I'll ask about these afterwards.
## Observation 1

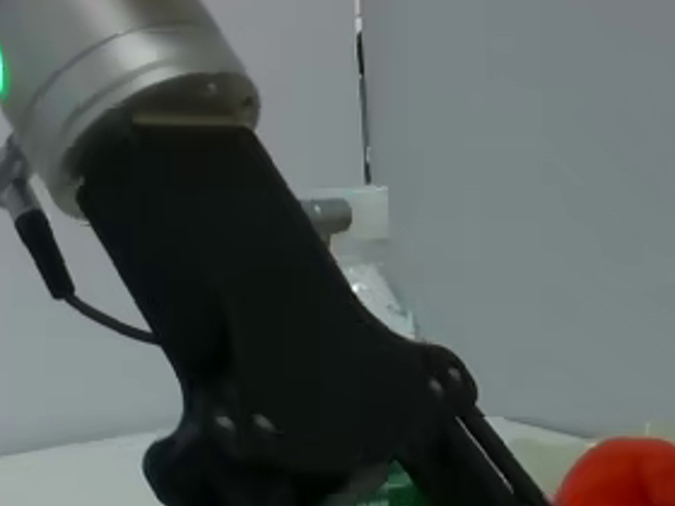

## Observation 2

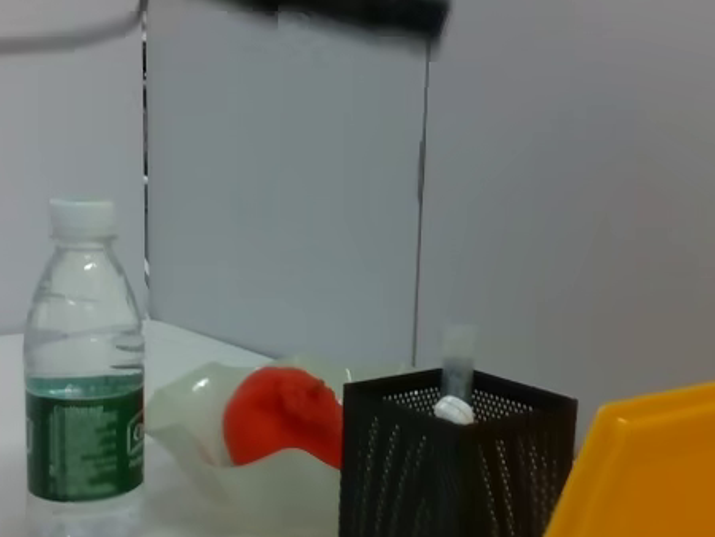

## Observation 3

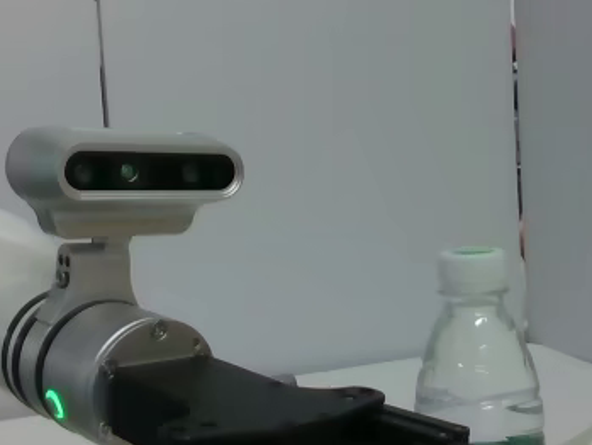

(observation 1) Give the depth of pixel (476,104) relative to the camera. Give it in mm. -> Approximately 945 millimeters.
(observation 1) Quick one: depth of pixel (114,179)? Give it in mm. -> Looks like 362 millimeters.
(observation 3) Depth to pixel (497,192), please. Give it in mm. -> It's 1021 millimeters away.
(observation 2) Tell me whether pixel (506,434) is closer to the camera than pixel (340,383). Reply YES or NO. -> YES
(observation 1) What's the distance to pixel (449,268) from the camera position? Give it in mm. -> Its depth is about 984 millimeters.
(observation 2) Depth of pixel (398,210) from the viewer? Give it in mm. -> About 783 millimeters.
